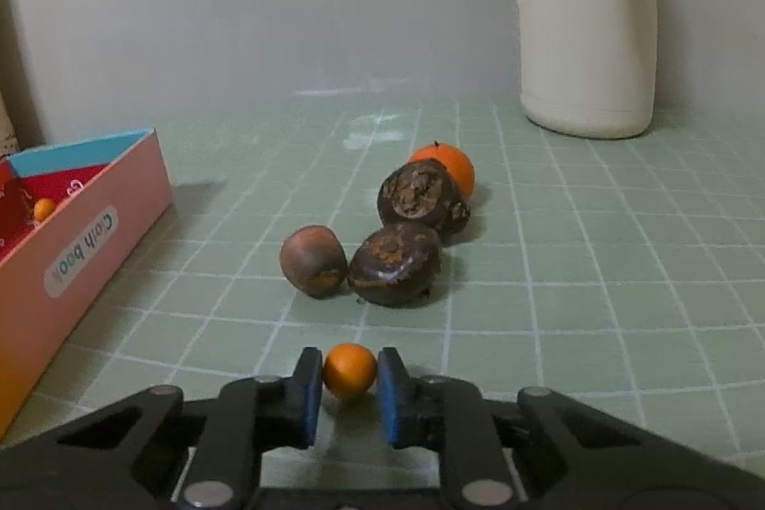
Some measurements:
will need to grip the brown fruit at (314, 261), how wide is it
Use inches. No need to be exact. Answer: 1
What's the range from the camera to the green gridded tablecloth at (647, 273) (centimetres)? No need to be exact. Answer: 20
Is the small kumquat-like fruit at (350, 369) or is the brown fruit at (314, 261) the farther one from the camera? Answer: brown fruit
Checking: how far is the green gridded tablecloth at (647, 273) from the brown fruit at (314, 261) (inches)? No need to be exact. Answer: 6
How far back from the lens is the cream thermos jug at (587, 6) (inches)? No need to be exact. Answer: 11
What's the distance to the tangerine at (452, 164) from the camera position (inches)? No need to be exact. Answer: 10
